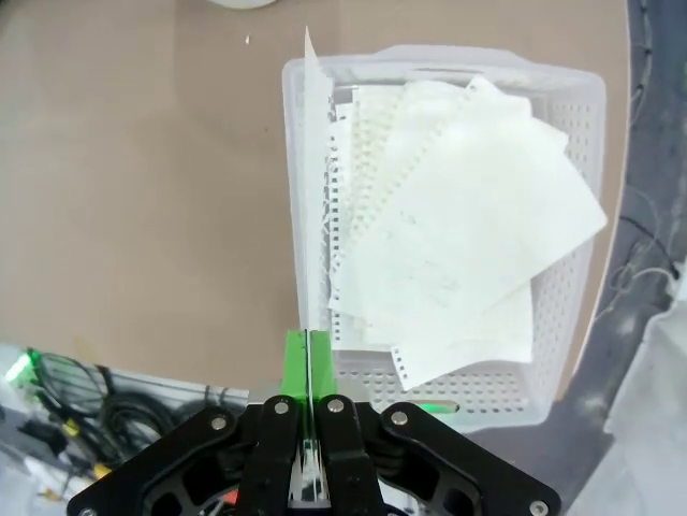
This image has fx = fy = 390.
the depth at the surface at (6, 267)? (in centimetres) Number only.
39.8

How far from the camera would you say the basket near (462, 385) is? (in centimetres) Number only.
34.6

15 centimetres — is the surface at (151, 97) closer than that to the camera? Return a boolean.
False

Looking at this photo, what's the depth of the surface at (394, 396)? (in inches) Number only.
13.3

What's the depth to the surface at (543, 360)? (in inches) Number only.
11.8

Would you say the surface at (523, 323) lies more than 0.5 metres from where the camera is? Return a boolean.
False

